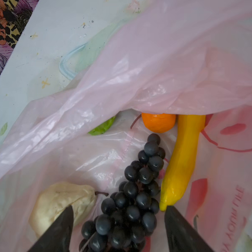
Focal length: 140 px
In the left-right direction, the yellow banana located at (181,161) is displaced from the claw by 7.7 cm to the right.
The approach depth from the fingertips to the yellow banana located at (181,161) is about 7.6 cm.
